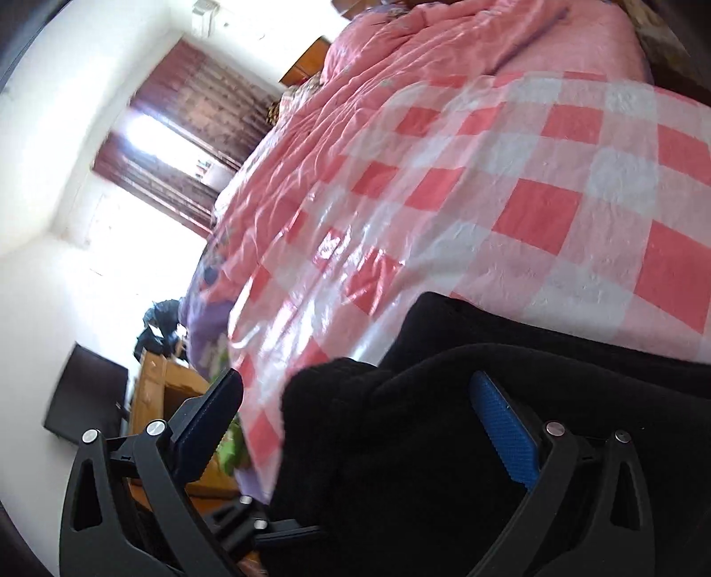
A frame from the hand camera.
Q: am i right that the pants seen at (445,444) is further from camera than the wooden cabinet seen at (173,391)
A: no
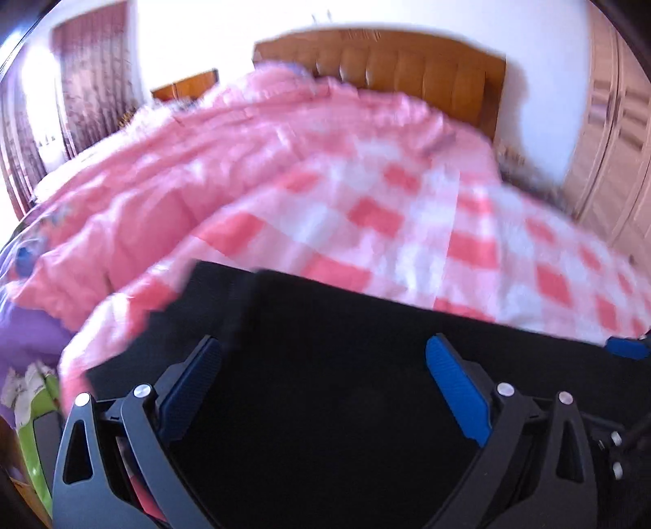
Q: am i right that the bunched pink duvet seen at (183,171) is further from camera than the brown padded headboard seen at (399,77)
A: no
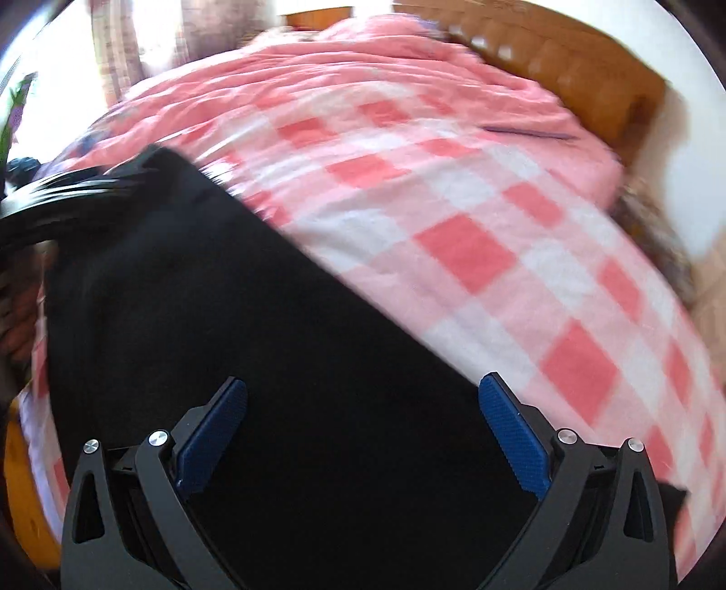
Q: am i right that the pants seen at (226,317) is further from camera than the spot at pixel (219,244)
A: no
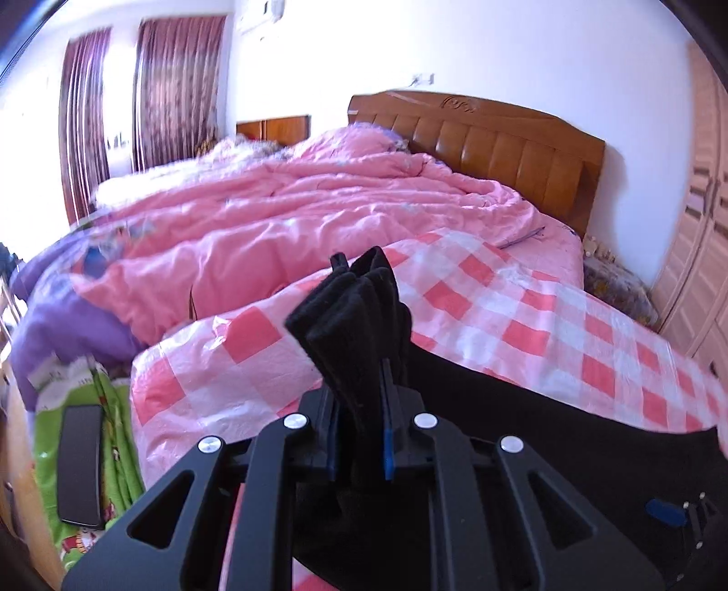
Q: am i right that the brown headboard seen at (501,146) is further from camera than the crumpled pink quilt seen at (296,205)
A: yes
